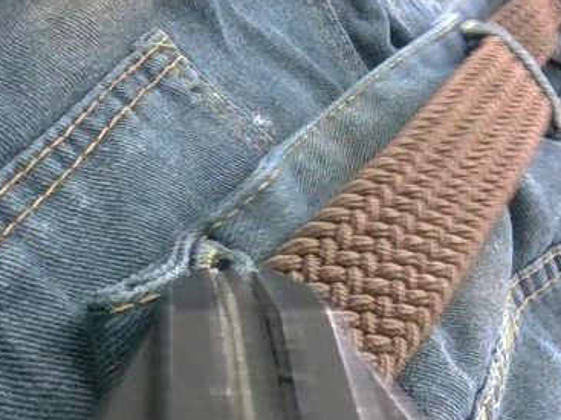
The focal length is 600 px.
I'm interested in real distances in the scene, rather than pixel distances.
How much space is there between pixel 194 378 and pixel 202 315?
11 mm

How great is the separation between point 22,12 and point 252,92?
0.214 feet

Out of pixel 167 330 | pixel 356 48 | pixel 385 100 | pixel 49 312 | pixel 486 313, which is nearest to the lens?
pixel 167 330

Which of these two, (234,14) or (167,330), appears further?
(234,14)

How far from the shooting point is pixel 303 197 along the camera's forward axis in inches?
5.12

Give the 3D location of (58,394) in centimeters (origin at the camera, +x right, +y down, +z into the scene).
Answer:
(-3.4, 2.9, 8.8)

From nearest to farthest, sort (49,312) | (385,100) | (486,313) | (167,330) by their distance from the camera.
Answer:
1. (167,330)
2. (49,312)
3. (486,313)
4. (385,100)

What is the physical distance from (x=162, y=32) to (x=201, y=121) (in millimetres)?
28

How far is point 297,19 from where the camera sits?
21.5cm

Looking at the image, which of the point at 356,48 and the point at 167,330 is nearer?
the point at 167,330

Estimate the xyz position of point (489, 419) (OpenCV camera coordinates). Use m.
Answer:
(0.040, 0.040, 0.116)

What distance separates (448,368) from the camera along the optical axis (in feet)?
0.374

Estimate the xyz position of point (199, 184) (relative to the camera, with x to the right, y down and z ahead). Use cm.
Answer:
(-1.8, -0.5, 13.1)

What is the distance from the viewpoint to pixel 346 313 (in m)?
0.095

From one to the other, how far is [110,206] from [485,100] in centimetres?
9.7

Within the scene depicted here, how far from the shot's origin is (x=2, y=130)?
106mm

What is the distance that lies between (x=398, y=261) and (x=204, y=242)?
0.035 meters

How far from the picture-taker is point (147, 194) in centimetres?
12.0

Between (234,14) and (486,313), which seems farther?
(234,14)

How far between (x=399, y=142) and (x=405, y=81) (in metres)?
0.048

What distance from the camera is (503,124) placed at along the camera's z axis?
0.499ft

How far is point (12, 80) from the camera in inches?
4.47

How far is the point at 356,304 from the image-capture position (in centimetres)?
9.7
